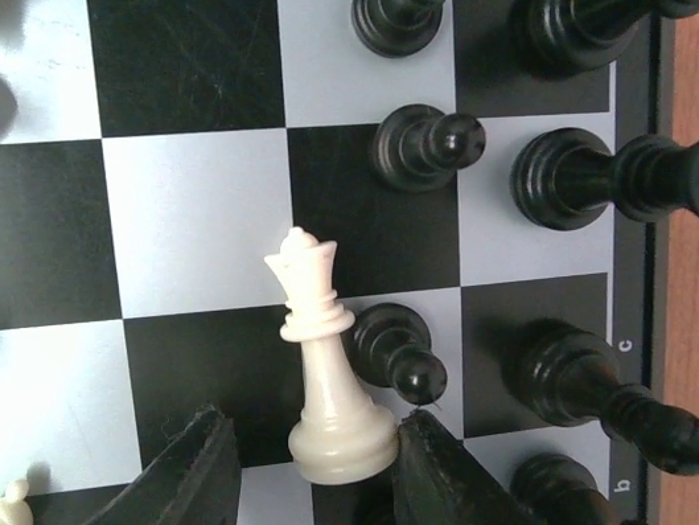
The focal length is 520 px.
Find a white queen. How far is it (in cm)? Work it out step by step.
Pixel: (312, 320)
Opposite edges: (317, 241), (348, 483)
Apparent size = √((348 - 317)² + (483 - 241)²) = 244 px
Physical size ≈ 3.9 cm
Distance = focal length · physical size / apparent size = 520 · 3.9 / 244 = 8.3 cm
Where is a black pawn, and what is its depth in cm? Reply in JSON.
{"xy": [395, 349], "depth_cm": 8.3}
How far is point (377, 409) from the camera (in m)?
0.087
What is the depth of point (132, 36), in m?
0.086
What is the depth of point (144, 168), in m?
0.089
